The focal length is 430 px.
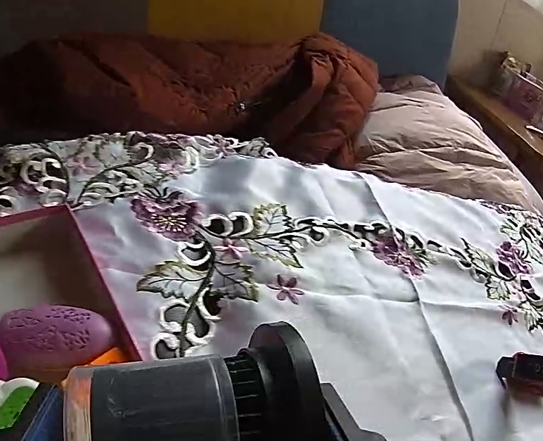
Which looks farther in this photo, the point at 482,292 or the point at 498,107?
the point at 498,107

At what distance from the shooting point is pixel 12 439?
0.07m

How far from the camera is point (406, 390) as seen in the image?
294 mm

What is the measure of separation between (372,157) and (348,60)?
0.21 m

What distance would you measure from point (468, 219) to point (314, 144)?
0.913 ft

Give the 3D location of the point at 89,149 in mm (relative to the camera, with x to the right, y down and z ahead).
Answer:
(-179, -75, 404)

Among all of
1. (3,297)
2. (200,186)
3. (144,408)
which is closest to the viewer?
(144,408)

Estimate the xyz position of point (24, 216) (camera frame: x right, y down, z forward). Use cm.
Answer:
(-18.6, -0.6, 29.0)

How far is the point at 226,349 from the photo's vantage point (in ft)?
0.93

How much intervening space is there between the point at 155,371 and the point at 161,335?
0.17 metres

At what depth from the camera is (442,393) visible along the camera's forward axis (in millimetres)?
302

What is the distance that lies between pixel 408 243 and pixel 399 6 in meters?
0.76

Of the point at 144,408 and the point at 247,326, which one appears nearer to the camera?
the point at 144,408

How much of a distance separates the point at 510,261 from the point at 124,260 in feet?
1.52

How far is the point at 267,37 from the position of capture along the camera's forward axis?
0.92 m

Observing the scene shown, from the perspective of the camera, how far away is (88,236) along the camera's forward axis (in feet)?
1.06

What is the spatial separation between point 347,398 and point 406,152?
0.53 metres

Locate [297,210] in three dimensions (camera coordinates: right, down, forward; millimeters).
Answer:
(26, -10, 434)

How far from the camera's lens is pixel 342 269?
0.38 meters

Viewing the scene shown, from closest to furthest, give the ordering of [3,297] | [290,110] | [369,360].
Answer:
[3,297] → [369,360] → [290,110]

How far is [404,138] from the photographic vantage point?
73.7cm

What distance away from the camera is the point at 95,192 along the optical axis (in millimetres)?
374

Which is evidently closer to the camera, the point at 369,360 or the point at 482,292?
the point at 369,360
